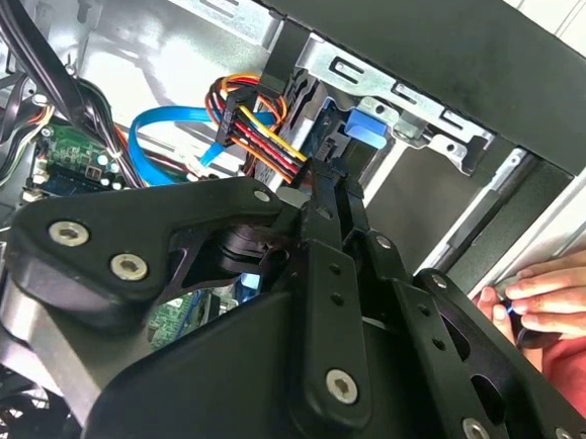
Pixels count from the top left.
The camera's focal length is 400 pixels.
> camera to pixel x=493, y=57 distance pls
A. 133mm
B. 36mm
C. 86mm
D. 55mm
A
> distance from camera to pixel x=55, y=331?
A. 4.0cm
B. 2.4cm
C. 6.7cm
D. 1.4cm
C
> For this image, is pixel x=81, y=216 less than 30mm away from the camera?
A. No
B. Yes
A
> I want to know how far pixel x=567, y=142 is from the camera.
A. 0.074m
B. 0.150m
B
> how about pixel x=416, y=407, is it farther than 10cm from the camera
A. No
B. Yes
A
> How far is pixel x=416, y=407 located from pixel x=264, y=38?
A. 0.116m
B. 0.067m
A
